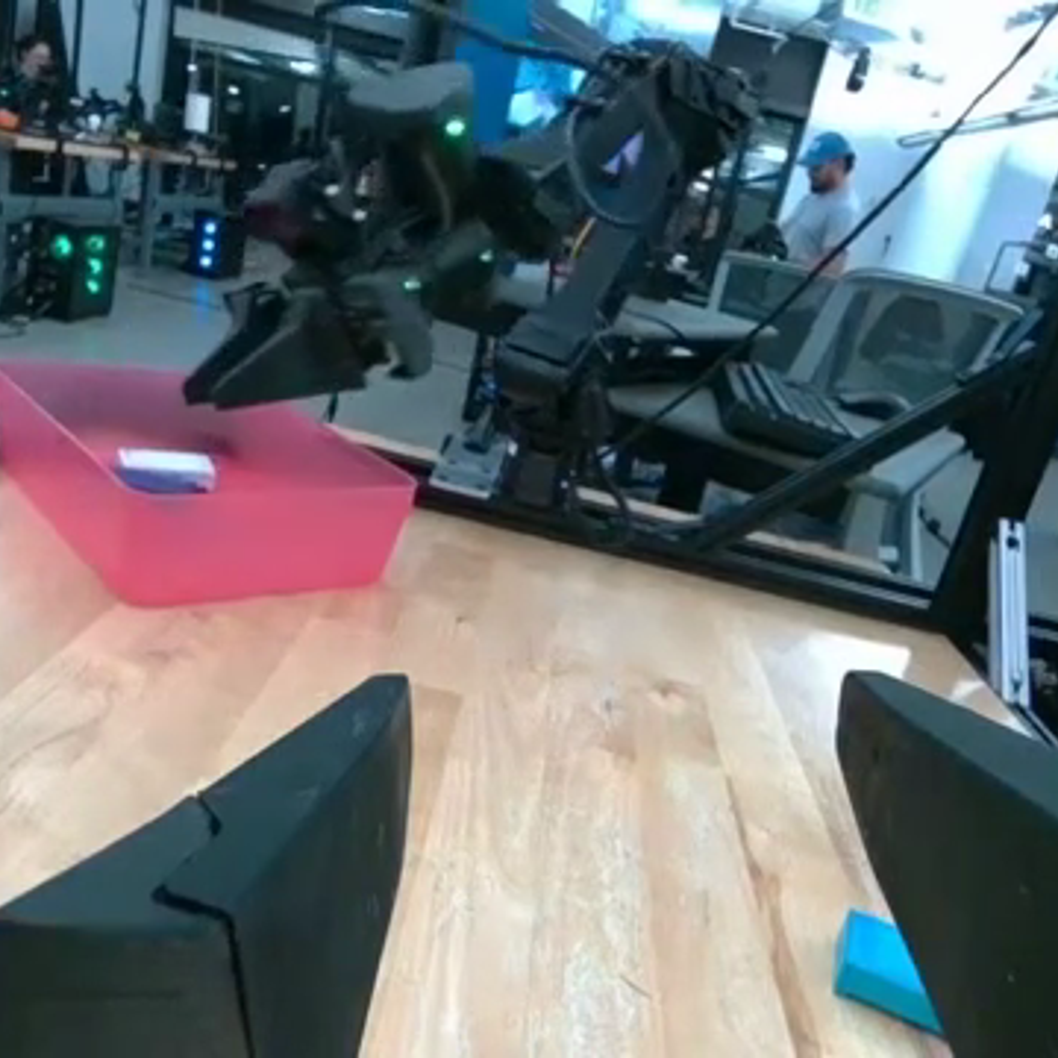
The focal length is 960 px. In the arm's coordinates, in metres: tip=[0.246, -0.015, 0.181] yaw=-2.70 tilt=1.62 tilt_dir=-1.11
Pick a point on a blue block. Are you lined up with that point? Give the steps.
Blue block: pixel (877, 965)
Spot straight below the gripper: below the image
Offset right in the image: about 0.163 m
Offset up in the image: about 0.194 m
Image right, in the arm's axes = (cos(yaw), sin(yaw)) = (cos(-2.70), sin(-2.70)) = (-0.904, -0.427)
Image up, in the arm's axes = (-sin(yaw), cos(yaw)) = (0.427, -0.904)
Move = offset right * image right + offset up * image up = 0.163 * (-0.904, -0.427) + 0.194 * (0.427, -0.904) = (-0.065, -0.245) m
Goal = tip + move = (0.246, -0.015) + (-0.065, -0.245) = (0.181, -0.260) m
Distance to move = sqrt((-0.065)^2 + (-0.245)^2) = 0.253 m
Lined up (within 0.02 m)? 0.253 >= 0.02, so no
